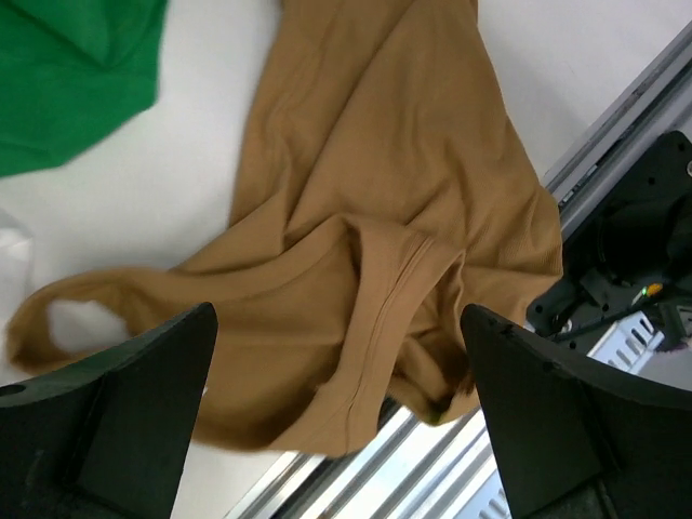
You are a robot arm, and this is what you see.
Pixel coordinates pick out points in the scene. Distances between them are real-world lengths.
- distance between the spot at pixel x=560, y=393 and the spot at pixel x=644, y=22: 40.1 centimeters.
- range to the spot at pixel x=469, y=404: 27.5 centimeters.
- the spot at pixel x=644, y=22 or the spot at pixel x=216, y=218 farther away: The spot at pixel x=644, y=22.
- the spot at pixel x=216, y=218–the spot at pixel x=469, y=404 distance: 21.0 centimeters.
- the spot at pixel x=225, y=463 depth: 28.7 centimeters.
